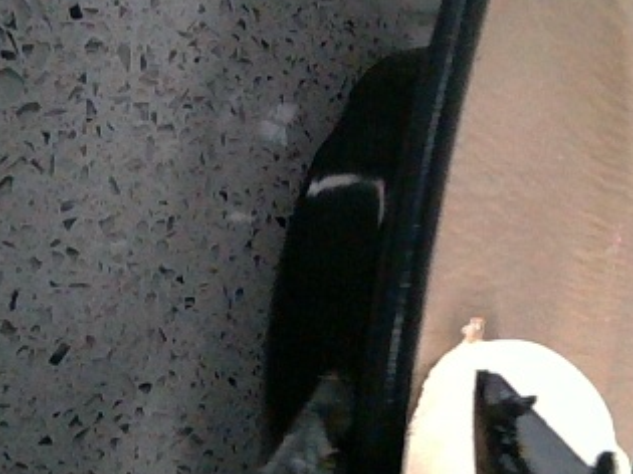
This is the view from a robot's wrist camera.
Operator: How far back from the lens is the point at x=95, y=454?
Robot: around 118 mm
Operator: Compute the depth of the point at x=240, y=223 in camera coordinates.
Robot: around 142 mm
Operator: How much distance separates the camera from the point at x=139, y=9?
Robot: around 114 mm
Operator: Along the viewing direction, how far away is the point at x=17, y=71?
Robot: around 98 mm
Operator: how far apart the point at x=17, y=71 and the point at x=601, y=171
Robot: around 185 mm
